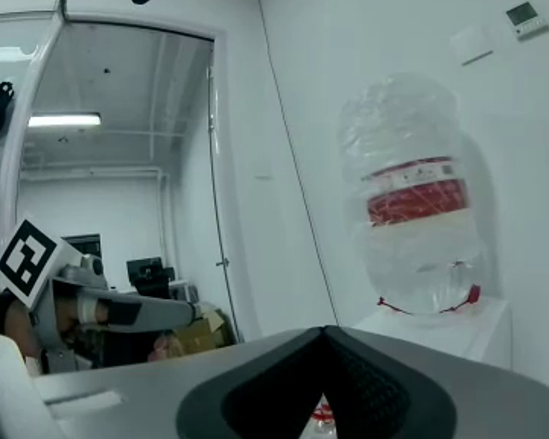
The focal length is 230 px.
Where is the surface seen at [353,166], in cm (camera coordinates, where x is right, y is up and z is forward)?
(15.4, 10.7, 42.7)

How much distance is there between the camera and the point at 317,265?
931 millimetres

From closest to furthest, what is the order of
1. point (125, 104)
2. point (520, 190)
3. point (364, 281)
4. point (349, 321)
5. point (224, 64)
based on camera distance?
point (520, 190)
point (364, 281)
point (349, 321)
point (224, 64)
point (125, 104)

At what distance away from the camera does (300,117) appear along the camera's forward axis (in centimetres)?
95.9

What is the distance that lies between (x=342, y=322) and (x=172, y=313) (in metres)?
0.781

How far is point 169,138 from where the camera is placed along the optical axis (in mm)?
3622

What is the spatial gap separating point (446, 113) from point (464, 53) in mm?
277

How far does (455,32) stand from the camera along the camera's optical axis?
1.215 feet

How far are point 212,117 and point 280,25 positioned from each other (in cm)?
66.5

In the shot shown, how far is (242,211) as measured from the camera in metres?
1.097

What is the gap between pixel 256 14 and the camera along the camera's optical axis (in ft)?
4.299

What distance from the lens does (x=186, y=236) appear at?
3.707 meters

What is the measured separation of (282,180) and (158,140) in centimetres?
331.5

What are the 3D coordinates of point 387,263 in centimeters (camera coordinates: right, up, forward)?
(20.3, -8.3, 38.2)

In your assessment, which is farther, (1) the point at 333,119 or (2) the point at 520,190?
(1) the point at 333,119

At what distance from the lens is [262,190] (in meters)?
1.161

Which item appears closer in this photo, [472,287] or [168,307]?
[168,307]

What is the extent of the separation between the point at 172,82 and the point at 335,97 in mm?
2842

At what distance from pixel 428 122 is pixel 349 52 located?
585 mm

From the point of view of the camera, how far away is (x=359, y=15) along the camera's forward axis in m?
0.627

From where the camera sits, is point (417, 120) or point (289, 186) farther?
point (289, 186)

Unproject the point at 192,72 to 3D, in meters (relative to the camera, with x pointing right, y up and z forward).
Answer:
(-1.098, 1.808, 2.609)

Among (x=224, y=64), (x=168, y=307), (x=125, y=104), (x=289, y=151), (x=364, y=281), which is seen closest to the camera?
(x=168, y=307)
